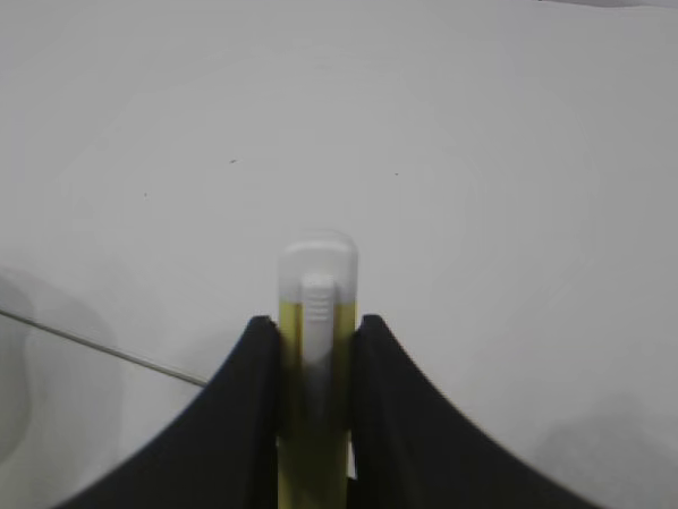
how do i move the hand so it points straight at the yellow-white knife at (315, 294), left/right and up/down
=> Right: 0.1 cm, up: 1.4 cm
